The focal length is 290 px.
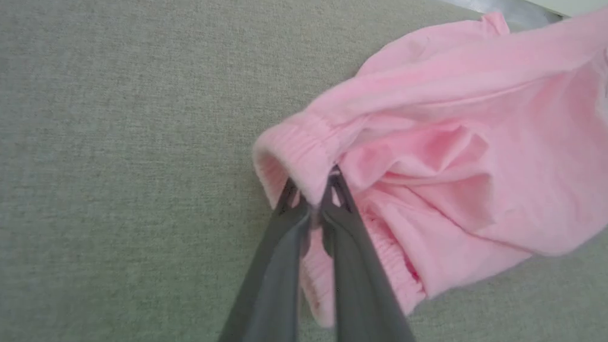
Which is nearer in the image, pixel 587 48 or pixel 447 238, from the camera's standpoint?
pixel 447 238

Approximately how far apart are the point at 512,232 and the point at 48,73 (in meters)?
0.240

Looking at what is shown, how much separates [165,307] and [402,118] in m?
0.123

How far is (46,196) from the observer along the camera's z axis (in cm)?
11.5

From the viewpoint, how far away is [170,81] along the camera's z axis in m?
0.149

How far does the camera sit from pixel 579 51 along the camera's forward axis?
0.545 ft

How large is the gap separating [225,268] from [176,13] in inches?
5.91

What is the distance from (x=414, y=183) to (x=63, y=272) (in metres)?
0.147

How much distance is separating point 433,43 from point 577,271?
0.189m

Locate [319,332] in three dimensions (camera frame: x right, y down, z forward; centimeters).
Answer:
(0.6, 6.9, 12.9)

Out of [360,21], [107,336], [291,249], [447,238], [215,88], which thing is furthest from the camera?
[360,21]

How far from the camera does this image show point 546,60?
0.156 m

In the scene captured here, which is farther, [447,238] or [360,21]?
[360,21]

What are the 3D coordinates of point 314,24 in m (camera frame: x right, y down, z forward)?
(0.008, -0.106, 0.203)

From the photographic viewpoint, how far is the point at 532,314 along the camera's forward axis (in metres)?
0.167

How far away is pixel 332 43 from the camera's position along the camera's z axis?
198 millimetres

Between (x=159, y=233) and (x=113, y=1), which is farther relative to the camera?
(x=113, y=1)

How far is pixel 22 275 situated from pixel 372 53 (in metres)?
0.219

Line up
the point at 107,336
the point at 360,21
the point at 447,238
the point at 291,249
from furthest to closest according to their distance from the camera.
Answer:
the point at 360,21
the point at 447,238
the point at 107,336
the point at 291,249

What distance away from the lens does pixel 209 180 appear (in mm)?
136

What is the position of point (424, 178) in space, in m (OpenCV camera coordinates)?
(0.055, 0.003, 0.132)

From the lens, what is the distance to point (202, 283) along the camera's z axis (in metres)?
0.121

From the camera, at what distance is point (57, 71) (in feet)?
0.437
